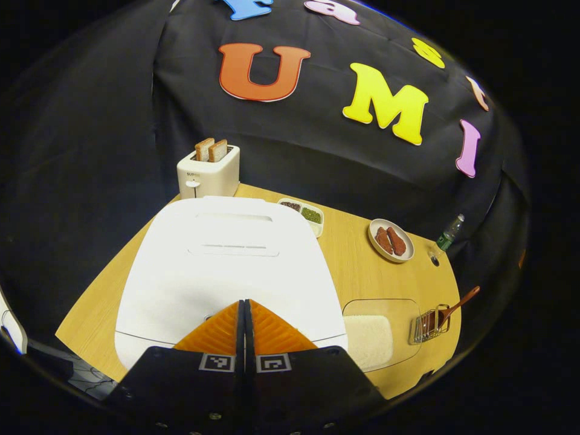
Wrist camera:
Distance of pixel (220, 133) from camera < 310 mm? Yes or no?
No
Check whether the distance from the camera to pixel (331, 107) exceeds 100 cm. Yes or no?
No
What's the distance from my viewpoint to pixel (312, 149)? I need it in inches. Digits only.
25
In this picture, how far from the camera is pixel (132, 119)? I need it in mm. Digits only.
418
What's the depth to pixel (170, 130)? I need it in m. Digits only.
0.57
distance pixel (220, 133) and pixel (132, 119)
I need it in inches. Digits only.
14
